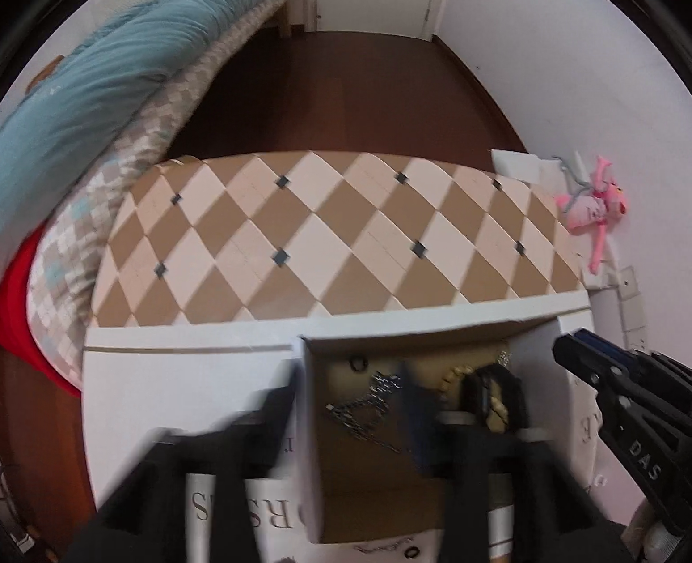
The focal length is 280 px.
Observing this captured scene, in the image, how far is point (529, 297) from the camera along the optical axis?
0.23 m

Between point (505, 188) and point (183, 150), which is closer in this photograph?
point (505, 188)

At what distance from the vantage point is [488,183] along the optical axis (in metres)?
0.28

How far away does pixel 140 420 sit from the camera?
168 millimetres

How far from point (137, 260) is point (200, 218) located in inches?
3.19

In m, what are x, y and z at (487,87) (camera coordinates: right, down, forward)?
(0.728, -1.018, 1.021)

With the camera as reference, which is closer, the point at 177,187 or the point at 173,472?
the point at 173,472

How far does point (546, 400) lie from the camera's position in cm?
15.1

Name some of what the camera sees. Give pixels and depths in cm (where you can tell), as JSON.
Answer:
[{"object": "beaded gold bracelet", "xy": [457, 377]}, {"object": "black ring", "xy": [357, 363]}, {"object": "small open cardboard box", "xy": [368, 496], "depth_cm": 16.3}, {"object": "larger white box", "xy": [175, 375], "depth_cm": 18.7}, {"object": "silver chain", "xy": [368, 411]}]

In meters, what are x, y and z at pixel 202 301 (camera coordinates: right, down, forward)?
(-0.122, 0.016, 0.211)

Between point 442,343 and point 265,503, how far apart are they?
0.614 ft

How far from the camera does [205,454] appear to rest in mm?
61

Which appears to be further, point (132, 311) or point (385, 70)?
point (385, 70)

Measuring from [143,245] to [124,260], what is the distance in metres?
0.03

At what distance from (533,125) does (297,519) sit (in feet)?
4.24

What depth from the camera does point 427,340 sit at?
16.8 centimetres

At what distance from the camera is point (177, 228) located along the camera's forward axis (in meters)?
0.23

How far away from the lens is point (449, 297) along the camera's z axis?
22.4cm
